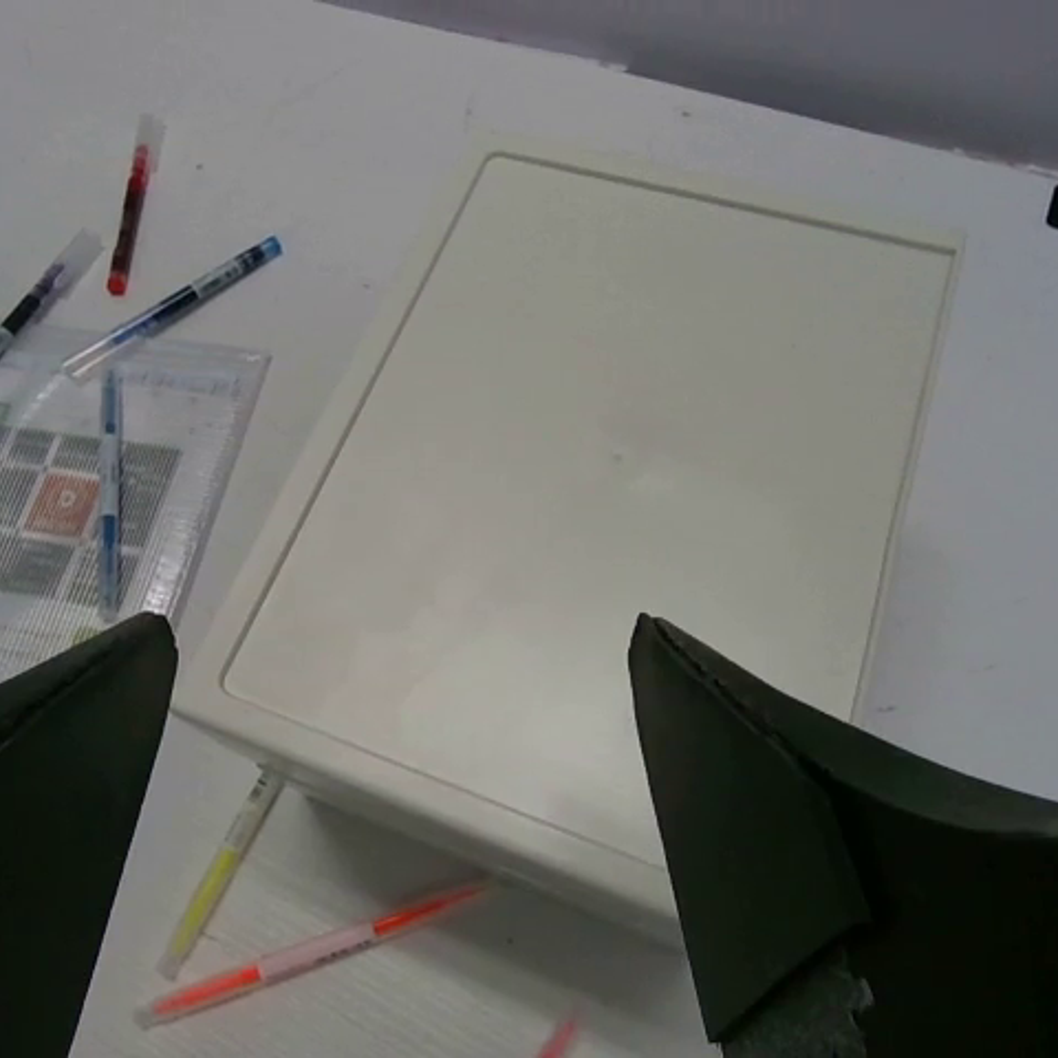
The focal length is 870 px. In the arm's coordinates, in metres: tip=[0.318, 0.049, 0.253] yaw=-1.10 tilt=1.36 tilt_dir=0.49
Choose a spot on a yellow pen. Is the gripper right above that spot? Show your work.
Yellow pen: pixel (228, 849)
Spot straight below the gripper: (442, 748)
Offset right in the picture ≈ -0.106 m
Offset up in the picture ≈ -0.006 m
Picture right, in the arm's axes = (cos(yaw), sin(yaw)) = (cos(-1.10), sin(-1.10)) = (0.454, -0.891)
Picture up, in the arm's axes = (-sin(yaw), cos(yaw)) = (0.891, 0.454)
Move = offset right × picture right + offset up × picture up = -0.106 × (0.454, -0.891) + (-0.006) × (0.891, 0.454) = (-0.053, 0.092) m
Target = tip + move = (0.318, 0.049) + (-0.053, 0.092) = (0.265, 0.141) m
Distance to move = √((-0.053)² + 0.092²) = 0.106 m
Lined up (within 0.02 m)? 0.106 ≥ 0.02, so no
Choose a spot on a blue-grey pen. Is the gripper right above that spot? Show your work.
Blue-grey pen: pixel (219, 281)
Spot straight below the gripper: (442, 748)
Offset right in the picture ≈ -0.144 m
Offset up in the picture ≈ 0.304 m
Picture right, in the arm's axes = (cos(yaw), sin(yaw)) = (cos(-1.10), sin(-1.10)) = (0.454, -0.891)
Picture up, in the arm's axes = (-sin(yaw), cos(yaw)) = (0.891, 0.454)
Move = offset right × picture right + offset up × picture up = -0.144 × (0.454, -0.891) + 0.304 × (0.891, 0.454) = (0.205, 0.266) m
Target = tip + move = (0.318, 0.049) + (0.205, 0.266) = (0.523, 0.315) m
Distance to move = √(0.205² + 0.266²) = 0.336 m
Lined up (within 0.02 m)? 0.336 ≥ 0.02, so no
